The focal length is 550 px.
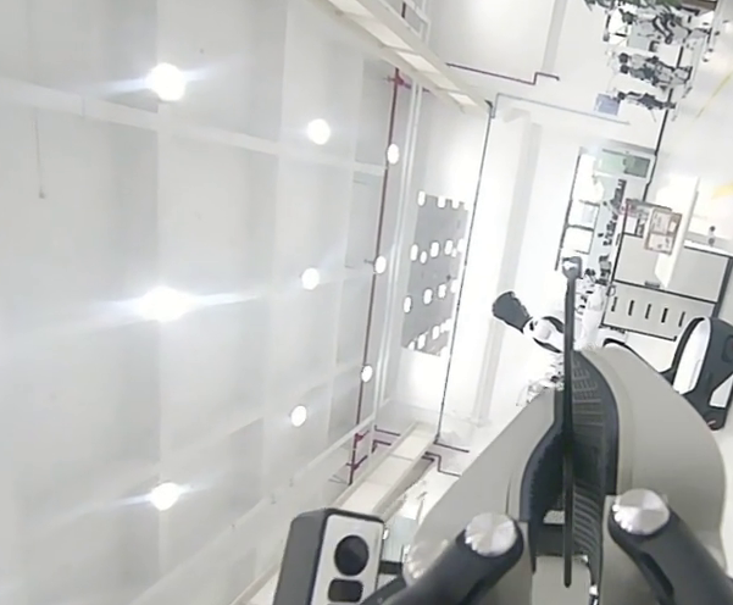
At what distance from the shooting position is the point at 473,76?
7889 mm

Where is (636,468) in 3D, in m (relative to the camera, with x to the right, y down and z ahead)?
(0.047, 0.030, 0.087)

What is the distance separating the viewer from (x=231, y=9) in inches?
243.07

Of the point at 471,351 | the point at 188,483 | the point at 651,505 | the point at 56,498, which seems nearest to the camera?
the point at 651,505

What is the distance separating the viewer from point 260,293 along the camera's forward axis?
6801mm

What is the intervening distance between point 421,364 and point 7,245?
4.81 metres

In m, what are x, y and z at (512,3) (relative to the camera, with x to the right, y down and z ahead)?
(1.913, -3.801, 7.306)

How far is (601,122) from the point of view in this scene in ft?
23.26

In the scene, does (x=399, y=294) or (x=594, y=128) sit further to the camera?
(x=399, y=294)

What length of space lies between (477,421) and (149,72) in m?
5.29

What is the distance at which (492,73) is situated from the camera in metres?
7.68

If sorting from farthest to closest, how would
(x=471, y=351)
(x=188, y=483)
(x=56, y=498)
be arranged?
(x=471, y=351) > (x=188, y=483) > (x=56, y=498)

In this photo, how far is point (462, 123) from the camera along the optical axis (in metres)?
8.09

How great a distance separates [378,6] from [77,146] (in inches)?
129.70

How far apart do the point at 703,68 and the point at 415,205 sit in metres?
4.32

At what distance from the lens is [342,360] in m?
8.17

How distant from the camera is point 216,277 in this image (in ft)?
20.84

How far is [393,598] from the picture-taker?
7.6 cm

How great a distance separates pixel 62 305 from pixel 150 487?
185.1cm

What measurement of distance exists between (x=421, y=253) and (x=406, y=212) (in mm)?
598

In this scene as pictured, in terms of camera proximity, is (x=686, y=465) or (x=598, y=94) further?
(x=598, y=94)

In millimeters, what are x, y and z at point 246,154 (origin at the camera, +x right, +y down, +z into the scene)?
(-1035, -1430, 6531)

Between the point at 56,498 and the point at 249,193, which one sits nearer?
the point at 56,498
